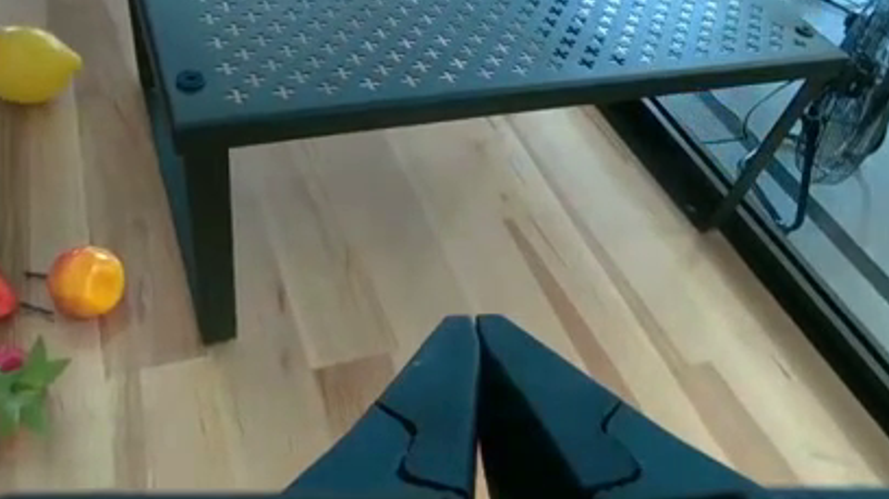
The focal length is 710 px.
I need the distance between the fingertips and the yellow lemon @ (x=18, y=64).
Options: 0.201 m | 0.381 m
0.381 m
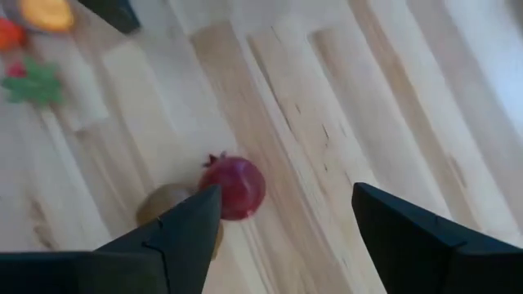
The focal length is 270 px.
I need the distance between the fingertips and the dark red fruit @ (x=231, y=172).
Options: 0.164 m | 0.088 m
0.088 m
